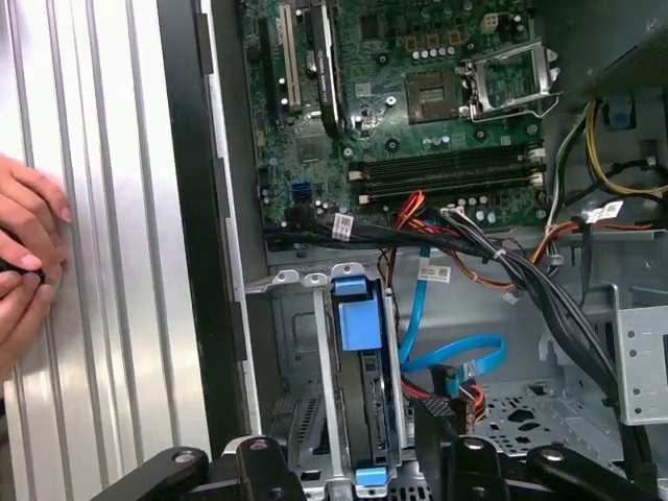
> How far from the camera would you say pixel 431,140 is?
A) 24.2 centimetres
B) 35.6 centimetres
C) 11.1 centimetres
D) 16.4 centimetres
B
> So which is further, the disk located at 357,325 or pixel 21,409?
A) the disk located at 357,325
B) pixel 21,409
B
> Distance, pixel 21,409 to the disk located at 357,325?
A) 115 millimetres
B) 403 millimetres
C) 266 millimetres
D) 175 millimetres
B
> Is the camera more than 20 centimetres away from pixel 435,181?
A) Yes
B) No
A
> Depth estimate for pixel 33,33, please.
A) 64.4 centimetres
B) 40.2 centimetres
B
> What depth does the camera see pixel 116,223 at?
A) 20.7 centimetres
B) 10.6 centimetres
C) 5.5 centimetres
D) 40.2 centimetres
D
